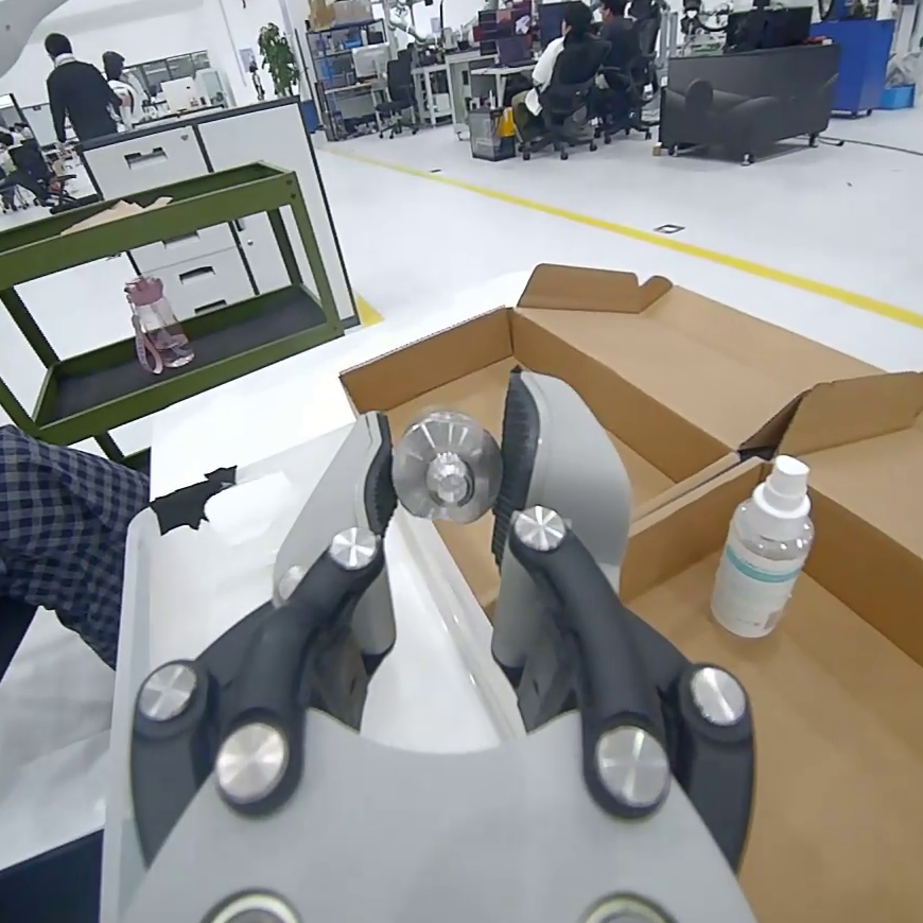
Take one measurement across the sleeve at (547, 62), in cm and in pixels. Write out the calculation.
Real span ≈ 41.2 cm
Edge pixels: (537, 87), (557, 38)
Span in the image = √((557 - 537)² + (87 - 38)²) = 53 px
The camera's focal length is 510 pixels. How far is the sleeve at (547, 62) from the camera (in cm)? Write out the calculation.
Distance = focal length × real span / span in the image = 510 × 41.2 / 53 = 396.5 cm
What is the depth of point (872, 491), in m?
0.321
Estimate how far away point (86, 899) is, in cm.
50.2
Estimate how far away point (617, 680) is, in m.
0.066
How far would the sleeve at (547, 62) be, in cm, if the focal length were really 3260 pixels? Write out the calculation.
Distance = focal length × real span / span in the image = 3260 × 41.2 / 53 = 2534.2 cm
